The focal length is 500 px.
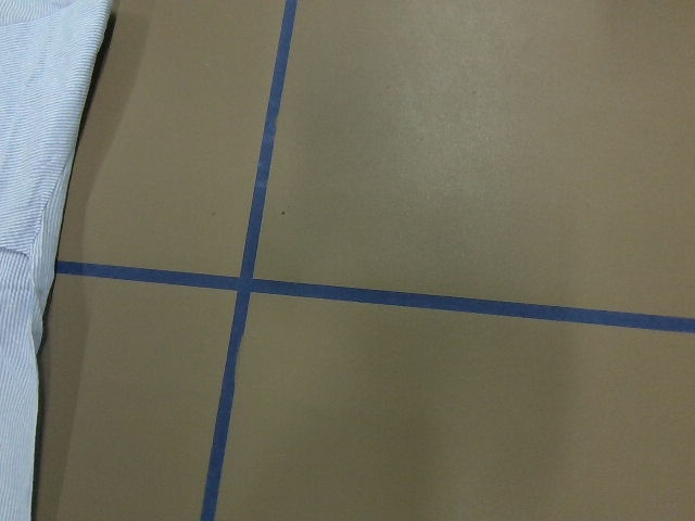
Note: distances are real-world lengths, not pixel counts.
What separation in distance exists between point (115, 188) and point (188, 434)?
0.200 meters

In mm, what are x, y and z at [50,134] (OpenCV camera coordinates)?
(-239, -100, 402)

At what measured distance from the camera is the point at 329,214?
378 mm

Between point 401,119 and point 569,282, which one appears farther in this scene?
point 401,119

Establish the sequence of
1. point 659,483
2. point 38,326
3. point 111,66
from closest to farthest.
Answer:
point 659,483
point 38,326
point 111,66

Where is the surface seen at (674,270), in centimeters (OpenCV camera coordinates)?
(22.6, 0.8, 34.7)

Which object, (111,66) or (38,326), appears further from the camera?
(111,66)

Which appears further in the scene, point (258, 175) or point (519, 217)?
point (258, 175)

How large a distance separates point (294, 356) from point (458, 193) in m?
0.169

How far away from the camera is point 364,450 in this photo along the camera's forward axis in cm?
33.9

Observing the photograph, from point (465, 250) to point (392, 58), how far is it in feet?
0.547

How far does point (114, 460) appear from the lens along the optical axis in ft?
1.157

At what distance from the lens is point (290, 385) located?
0.353 m

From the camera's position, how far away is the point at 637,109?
14.72 inches

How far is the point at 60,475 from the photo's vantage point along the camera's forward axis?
35.4 centimetres

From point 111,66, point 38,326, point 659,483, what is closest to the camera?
point 659,483

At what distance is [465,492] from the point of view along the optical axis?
1.077 ft

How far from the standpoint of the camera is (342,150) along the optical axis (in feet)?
1.274

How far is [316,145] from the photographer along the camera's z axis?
1.282 ft

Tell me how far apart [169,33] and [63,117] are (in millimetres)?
113

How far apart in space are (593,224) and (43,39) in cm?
47.8

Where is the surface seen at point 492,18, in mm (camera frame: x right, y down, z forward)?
(115, -192, 401)

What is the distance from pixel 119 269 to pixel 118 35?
20.8cm
